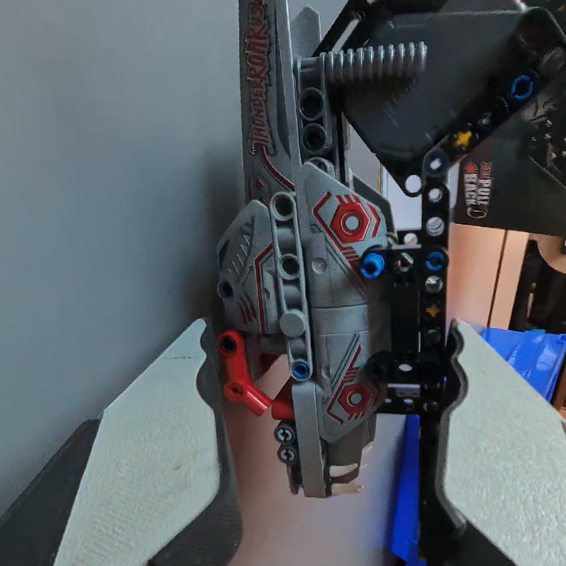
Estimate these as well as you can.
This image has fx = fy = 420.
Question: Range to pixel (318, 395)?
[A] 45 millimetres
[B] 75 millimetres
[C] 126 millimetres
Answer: C

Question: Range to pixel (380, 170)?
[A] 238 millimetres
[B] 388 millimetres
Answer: A

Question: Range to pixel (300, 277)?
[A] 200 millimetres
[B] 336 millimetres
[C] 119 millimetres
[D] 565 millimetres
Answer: C

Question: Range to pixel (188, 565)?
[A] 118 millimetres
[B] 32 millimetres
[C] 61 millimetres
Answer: C

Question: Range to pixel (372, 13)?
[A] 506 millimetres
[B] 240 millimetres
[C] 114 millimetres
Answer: C

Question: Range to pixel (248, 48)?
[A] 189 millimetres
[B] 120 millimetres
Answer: B

